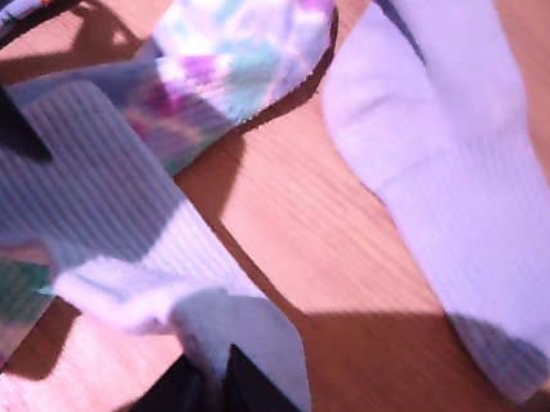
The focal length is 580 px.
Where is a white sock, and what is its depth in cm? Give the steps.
Position in the image: (431, 128)
Edges: (375, 193), (527, 130)
Span in pixels = sqrt((527 - 375)**2 + (193 - 130)**2) = 165 px
Physical span ~ 6.5 cm
Depth = focal length * physical span / span in pixels = 580 * 6.5 / 165 = 22.8 cm
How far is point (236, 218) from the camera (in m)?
0.244
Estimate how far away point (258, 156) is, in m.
0.249
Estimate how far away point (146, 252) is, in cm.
18.8
